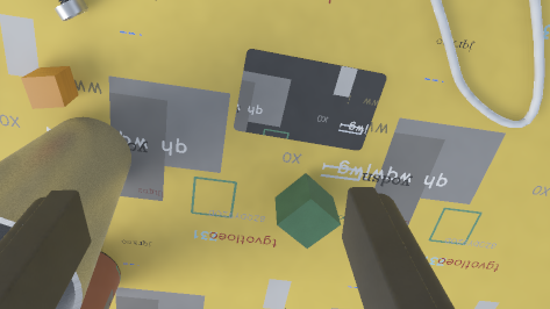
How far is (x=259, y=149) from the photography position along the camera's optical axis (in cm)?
24.8

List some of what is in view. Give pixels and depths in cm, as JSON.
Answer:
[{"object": "card", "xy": [307, 100], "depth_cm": 23.1}, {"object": "cup", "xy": [2, 199], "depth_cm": 14.5}, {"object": "block", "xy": [306, 212], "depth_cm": 23.9}, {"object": "cube", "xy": [50, 87], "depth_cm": 20.2}]

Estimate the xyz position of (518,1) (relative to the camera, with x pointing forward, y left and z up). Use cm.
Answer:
(20.7, -13.5, 8.5)

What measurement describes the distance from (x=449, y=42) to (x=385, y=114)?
5.5cm

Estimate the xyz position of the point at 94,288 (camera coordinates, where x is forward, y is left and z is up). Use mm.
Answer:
(260, 125, -93)

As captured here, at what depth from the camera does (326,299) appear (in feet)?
1.06

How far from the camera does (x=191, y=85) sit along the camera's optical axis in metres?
0.22

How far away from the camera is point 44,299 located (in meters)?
0.09

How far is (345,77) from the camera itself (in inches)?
8.83

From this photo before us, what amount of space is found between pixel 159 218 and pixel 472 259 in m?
0.25

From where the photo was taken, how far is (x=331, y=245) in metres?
0.29

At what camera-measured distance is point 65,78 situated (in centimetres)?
21.0

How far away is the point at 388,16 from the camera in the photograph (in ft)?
0.68

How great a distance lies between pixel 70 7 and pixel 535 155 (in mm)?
300
